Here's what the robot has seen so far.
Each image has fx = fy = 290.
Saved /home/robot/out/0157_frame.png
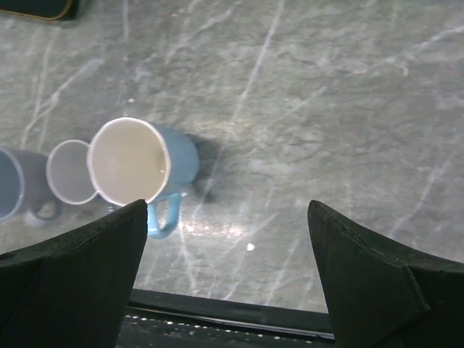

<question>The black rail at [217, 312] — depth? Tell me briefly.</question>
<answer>36.6 cm.</answer>
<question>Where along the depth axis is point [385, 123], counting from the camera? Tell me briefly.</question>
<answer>The camera is 31.1 cm from point [385, 123].</answer>
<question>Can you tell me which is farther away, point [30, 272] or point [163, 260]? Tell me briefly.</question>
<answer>Point [163, 260], I'd say.</answer>
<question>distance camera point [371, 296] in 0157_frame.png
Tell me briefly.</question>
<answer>7.8 cm, roughly.</answer>
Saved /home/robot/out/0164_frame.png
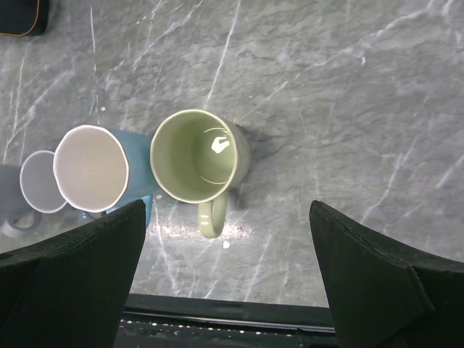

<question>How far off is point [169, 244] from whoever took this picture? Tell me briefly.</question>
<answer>Somewhere near 37.3 cm.</answer>
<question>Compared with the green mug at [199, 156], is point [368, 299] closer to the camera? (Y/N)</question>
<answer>Y</answer>
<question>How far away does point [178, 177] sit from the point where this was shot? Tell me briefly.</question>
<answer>Somewhere near 30.5 cm.</answer>
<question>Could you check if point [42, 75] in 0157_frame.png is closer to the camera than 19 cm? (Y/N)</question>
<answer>N</answer>
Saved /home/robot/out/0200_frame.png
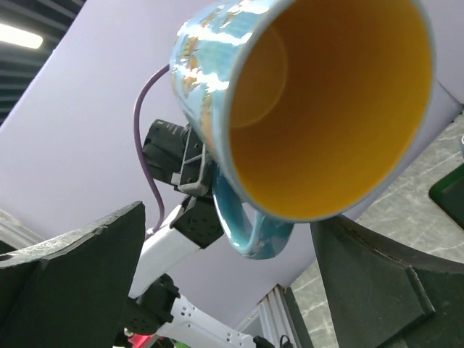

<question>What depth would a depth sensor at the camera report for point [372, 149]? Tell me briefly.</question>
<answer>Approximately 11.2 cm.</answer>
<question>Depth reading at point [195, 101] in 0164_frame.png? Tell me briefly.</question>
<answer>I'd say 35.4 cm.</answer>
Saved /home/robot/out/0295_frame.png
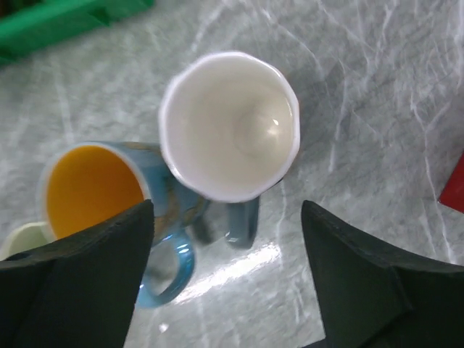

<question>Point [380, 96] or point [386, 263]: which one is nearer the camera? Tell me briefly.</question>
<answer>Point [386, 263] is in front.</answer>
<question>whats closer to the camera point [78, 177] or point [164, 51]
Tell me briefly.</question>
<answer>Point [78, 177] is in front.</answer>
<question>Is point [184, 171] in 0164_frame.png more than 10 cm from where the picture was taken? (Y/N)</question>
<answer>Y</answer>
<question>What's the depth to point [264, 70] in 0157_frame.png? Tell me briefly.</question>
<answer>Roughly 33.6 cm from the viewpoint.</answer>
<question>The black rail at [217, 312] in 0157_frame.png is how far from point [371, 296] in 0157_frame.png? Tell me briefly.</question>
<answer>Close to 32.9 cm.</answer>
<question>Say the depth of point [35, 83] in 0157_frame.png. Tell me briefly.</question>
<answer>40.6 cm or so.</answer>
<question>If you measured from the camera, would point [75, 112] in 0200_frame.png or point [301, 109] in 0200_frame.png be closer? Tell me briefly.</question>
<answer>Point [301, 109] in 0200_frame.png is closer to the camera.</answer>
